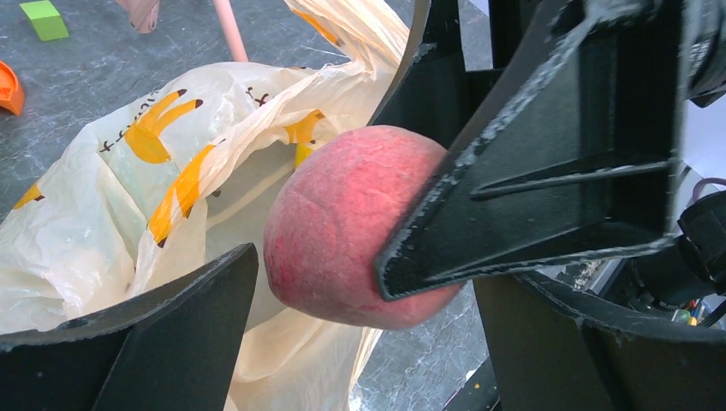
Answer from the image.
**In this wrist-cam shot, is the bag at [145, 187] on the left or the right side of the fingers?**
left

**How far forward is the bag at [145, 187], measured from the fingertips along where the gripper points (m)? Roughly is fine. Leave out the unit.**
0.08

